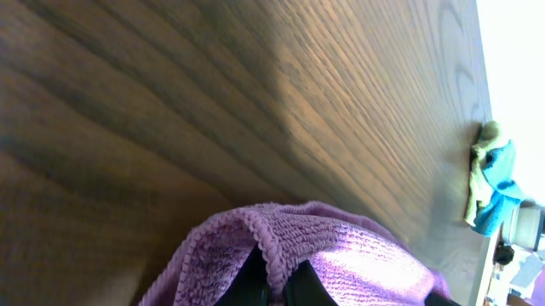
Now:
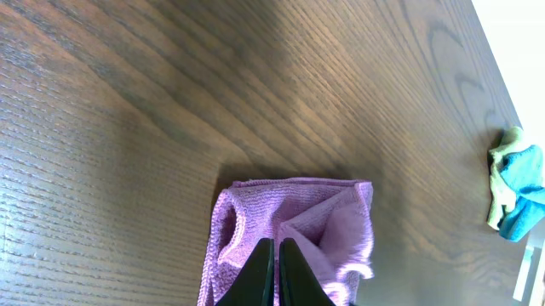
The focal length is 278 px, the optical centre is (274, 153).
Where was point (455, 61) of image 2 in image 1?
[456, 49]
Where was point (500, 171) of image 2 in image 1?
[483, 168]
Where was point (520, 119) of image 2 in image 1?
[492, 111]
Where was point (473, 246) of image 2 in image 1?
[452, 245]
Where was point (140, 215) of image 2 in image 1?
out of view
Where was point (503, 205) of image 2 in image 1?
[478, 200]
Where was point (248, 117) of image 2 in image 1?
[227, 133]
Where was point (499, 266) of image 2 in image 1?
[467, 257]
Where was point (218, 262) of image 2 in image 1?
out of view
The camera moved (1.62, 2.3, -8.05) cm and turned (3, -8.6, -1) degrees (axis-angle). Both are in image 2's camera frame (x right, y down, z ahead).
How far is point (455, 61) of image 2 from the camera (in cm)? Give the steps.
Match in image 1: (456, 49)
Lens distortion: small
With the camera's turn undone = (456, 49) rotated by (-3, 8.6, 1) degrees = (520, 58)
Shift in x = 520 - 455 = 65 px
Pixels from centre = 520 - 274 = 246 px
Depth = (focal length × move right - pixels from centre × move ahead) / shift = (278 × 1.62 - 246 × (-8.05)) / 65 = (450.36 - (-1980.3)) / 65 = 2430.66 / 65 = 37.4 cm
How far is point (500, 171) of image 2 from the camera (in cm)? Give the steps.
Match in image 1: (483, 168)
Lens distortion: small
With the camera's turn undone = (483, 168) rotated by (-3, 8.6, 1) degrees = (558, 190)
Shift in x = 558 - 500 = 58 px
Pixels from centre = 558 - 274 = 284 px
Depth = (focal length × move right - pixels from centre × move ahead) / shift = (278 × 1.62 - 284 × (-8.05)) / 58 = (450.36 - (-2286.2)) / 58 = 2736.56 / 58 = 47.2 cm
